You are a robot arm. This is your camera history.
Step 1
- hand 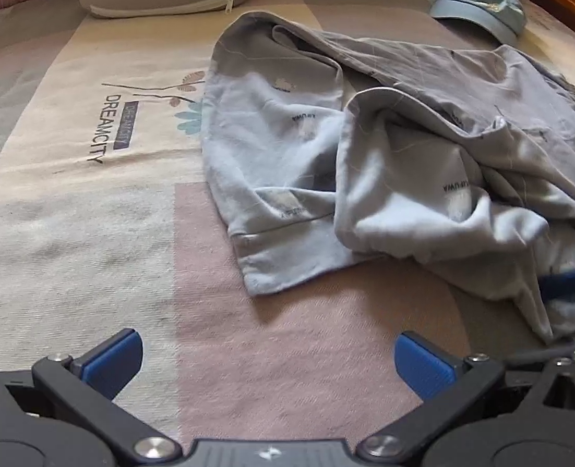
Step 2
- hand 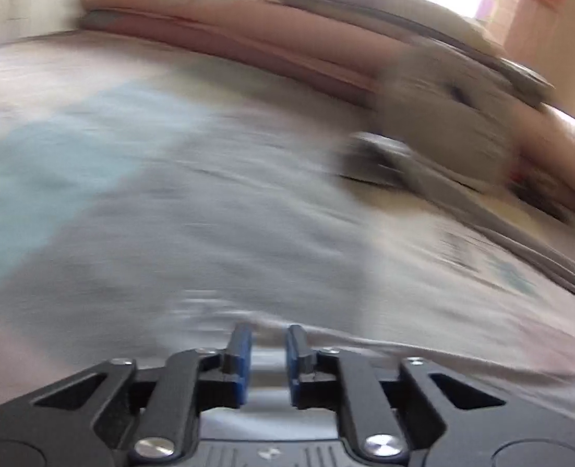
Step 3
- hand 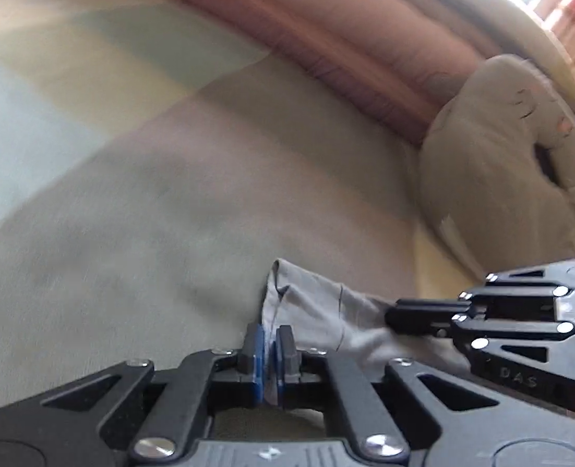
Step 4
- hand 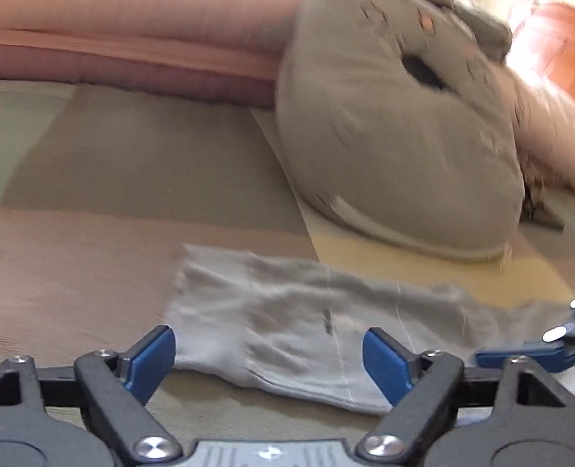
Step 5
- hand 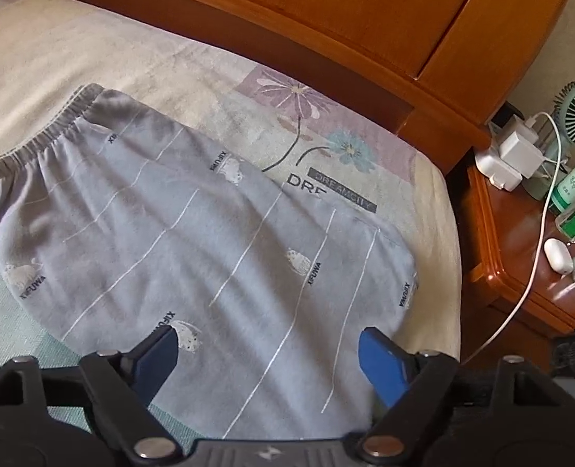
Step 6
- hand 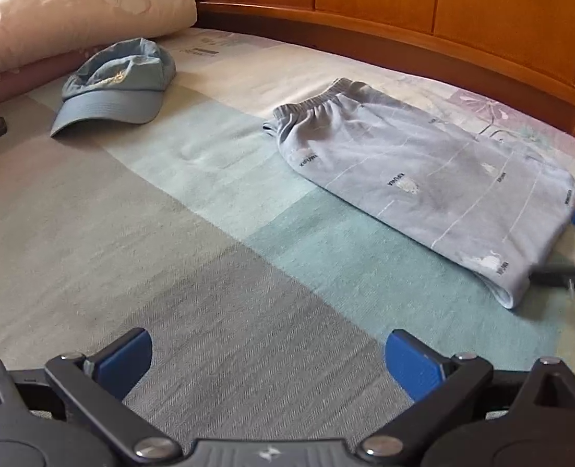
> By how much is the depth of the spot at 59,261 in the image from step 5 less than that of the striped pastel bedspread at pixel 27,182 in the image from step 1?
6.1 cm
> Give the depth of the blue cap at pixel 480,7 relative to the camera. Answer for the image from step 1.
50.3 cm
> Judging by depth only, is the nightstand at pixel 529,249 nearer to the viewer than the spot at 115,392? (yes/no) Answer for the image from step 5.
No
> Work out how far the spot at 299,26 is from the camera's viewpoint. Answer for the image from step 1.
36.6 cm
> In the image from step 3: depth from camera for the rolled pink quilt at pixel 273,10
51.3 cm
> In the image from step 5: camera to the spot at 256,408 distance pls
20.4 cm
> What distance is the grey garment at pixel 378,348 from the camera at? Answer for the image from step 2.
26.0 cm
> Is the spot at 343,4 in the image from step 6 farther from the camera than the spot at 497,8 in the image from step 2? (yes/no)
No
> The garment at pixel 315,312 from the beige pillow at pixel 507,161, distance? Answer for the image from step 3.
29.5 cm
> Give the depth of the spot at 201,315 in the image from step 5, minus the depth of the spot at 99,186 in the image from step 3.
3.4 cm
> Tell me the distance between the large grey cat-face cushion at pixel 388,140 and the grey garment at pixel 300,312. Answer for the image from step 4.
16.6 cm
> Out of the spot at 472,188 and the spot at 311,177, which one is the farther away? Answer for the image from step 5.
The spot at 472,188
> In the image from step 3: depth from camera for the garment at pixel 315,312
20.0 cm
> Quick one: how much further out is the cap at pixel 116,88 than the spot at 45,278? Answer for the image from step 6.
20.1 cm
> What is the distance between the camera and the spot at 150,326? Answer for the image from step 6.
23.1 cm
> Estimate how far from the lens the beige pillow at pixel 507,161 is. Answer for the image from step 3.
36.0 cm
